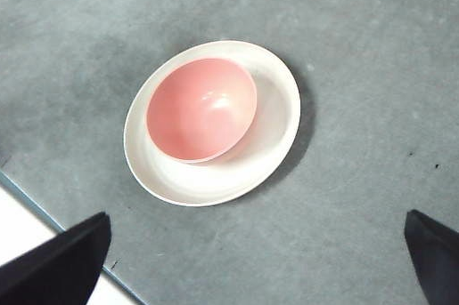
lateral move to align with the bowl seen at (x=201, y=108): left 2.5 inches
sideways offset of the plate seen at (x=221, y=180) from fingertips: left 1.5 inches
the bowl seen at (x=201, y=108) distance to camera: 18.1 inches
the plate offset from fingertips along pointing direction: 10.5 inches
